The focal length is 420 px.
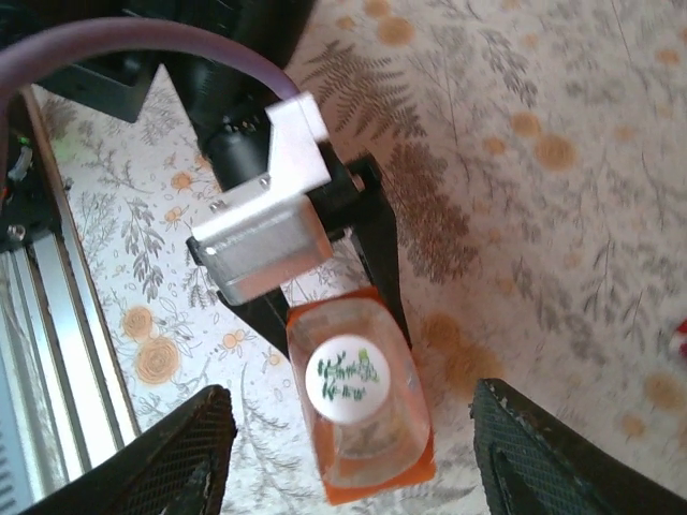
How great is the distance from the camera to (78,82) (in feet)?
0.65

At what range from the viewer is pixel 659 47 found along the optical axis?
41.8 centimetres

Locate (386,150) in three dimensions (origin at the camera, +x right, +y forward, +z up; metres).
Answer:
(0.040, 0.405, 0.107)

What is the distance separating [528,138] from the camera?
0.40 m

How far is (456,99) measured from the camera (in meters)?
0.42

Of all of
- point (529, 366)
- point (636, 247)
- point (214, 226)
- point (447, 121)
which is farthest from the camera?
point (447, 121)

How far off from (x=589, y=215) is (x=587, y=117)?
0.10 m

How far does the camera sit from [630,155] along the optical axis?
383 mm

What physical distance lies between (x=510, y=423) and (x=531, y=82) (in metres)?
0.43

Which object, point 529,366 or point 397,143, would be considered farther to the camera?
point 397,143

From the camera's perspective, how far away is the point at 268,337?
207 millimetres

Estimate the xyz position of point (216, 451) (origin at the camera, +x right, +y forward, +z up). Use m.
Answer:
(-0.026, 0.084, -0.038)

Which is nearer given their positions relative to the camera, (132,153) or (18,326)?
(18,326)

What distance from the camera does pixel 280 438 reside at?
0.33m

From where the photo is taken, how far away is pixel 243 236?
0.444ft

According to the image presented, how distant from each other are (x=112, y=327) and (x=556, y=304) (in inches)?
15.13

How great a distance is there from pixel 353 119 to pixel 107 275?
0.916 feet

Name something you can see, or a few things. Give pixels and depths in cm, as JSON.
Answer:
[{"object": "white bottle cap", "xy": [348, 386], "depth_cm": 13.8}]
